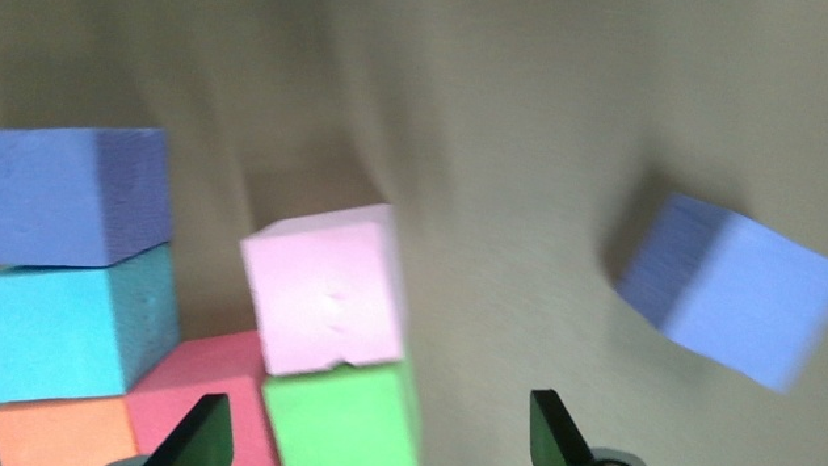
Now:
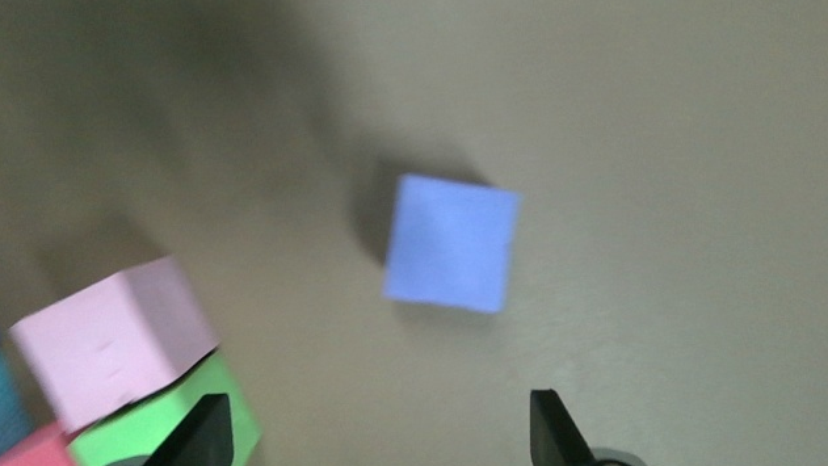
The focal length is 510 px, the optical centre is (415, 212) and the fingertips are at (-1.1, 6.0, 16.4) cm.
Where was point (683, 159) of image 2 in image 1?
out of view
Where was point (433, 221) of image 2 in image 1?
[746, 271]
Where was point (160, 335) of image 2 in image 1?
[396, 303]
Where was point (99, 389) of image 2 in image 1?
[315, 339]
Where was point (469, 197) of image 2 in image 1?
[796, 258]
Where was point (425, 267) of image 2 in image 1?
[713, 316]
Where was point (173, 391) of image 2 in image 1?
[394, 371]
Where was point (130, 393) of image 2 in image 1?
[349, 355]
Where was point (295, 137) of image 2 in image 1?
[565, 118]
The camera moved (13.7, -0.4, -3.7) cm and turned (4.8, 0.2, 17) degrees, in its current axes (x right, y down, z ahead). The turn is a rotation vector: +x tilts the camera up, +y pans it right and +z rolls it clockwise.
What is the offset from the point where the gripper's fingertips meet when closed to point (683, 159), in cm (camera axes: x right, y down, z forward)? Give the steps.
In image 1: out of view, so can't triangulate
Depth ≈ 31.2 cm
Right of the camera = (x - centre x) · depth / focal length = (683 - 415) · 31.2 / 510 = 16.4 cm
Down from the camera = (y - centre y) · depth / focal length = (159 - 212) · 31.2 / 510 = -3.2 cm
Offset = (right, down, depth) - fingertips = (16.4, -3.2, 31.2) - (-1.1, 6.0, 16.4) = (17.5, -9.2, 14.8) cm
Between the fingers? no
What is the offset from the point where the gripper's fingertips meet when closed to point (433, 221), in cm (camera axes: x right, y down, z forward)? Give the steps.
In image 1: (746, 271)
Lens distortion: small
With the camera's turn undone = (746, 271) rotated by (-4.8, -0.2, -17) degrees = (754, 214)
Shift in x = 754 - 433 = 321 px
Pixels from centre = 754 - 415 = 339 px
Depth = (focal length · move right - pixels from centre · move ahead) / shift = (510 · 13.7 - 339 · (-3.7)) / 321 = (6987 - (-1254.3)) / 321 = 8241.3 / 321 = 25.7 cm
Right of the camera = (x - centre x) · depth / focal length = (433 - 415) · 25.7 / 510 = 0.9 cm
Down from the camera = (y - centre y) · depth / focal length = (221 - 212) · 25.7 / 510 = 0.5 cm
Offset = (right, down, depth) - fingertips = (0.9, 0.5, 25.7) - (-1.1, 6.0, 16.4) = (2.0, -5.5, 9.3) cm
Between the fingers? no
